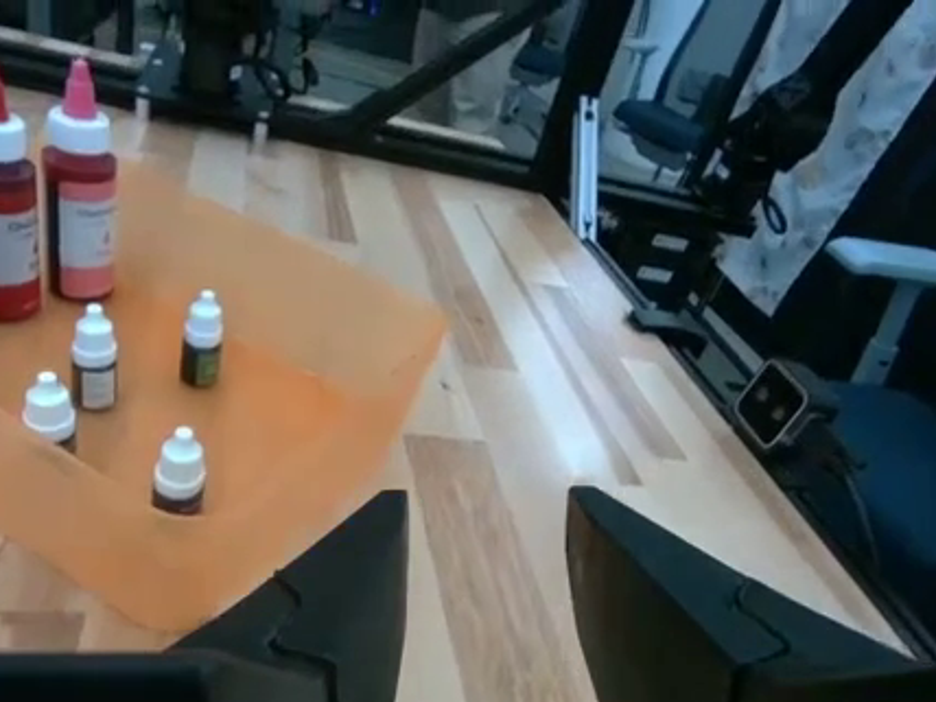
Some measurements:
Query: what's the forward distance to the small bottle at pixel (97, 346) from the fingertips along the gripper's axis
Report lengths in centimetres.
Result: Roughly 20.2 cm
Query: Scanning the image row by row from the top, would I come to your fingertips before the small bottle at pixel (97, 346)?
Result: No
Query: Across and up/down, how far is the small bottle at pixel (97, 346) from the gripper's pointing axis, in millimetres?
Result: 156 mm left / 28 mm down
